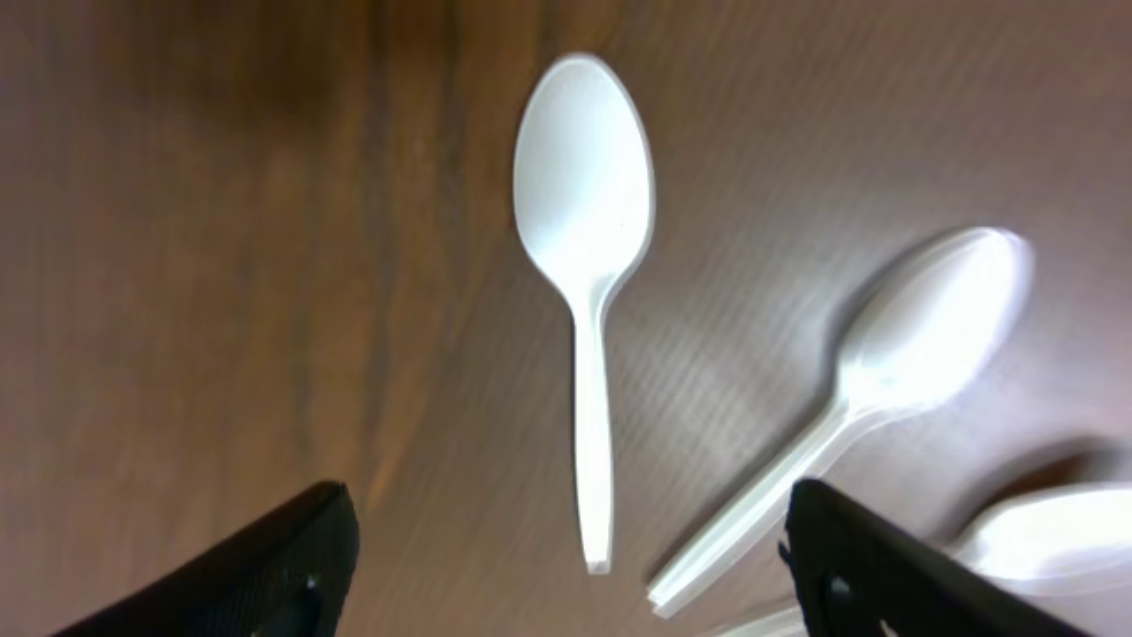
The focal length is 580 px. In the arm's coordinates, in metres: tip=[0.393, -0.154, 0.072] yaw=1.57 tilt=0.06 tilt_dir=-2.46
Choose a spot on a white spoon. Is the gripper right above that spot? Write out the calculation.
White spoon: pixel (584, 168)
Spot straight below the gripper: (573, 330)
Offset right in the image ≈ 0.002 m
Offset up in the image ≈ 0.048 m
Image right, in the arm's axes = (cos(yaw), sin(yaw)) = (cos(1.57), sin(1.57)) = (0.001, 1.000)
Image up, in the arm's axes = (-sin(yaw), cos(yaw)) = (-1.000, 0.001)
Move = offset right × image right + offset up × image up = 0.002 × (0.001, 1.000) + 0.048 × (-1.000, 0.001) = (-0.048, 0.002) m
Target = tip + move = (0.393, -0.154) + (-0.048, 0.002) = (0.345, -0.152) m
Length of the move = √((-0.048)² + 0.002²) = 0.048 m
Lined up (within 0.02 m)? 0.048 ≥ 0.02, so no
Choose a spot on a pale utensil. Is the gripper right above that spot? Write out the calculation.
Pale utensil: pixel (1047, 542)
Spot straight below the gripper: (573, 330)
Offset right in the image ≈ 0.163 m
Offset up in the image ≈ -0.076 m
Image right, in the arm's axes = (cos(yaw), sin(yaw)) = (cos(1.57), sin(1.57)) = (0.001, 1.000)
Image up, in the arm's axes = (-sin(yaw), cos(yaw)) = (-1.000, 0.001)
Move = offset right × image right + offset up × image up = 0.163 × (0.001, 1.000) + (-0.076) × (-1.000, 0.001) = (0.076, 0.163) m
Target = tip + move = (0.393, -0.154) + (0.076, 0.163) = (0.469, 0.009) m
Length of the move = √(0.076² + 0.163²) = 0.180 m
Lined up (within 0.02 m)? 0.180 ≥ 0.02, so no
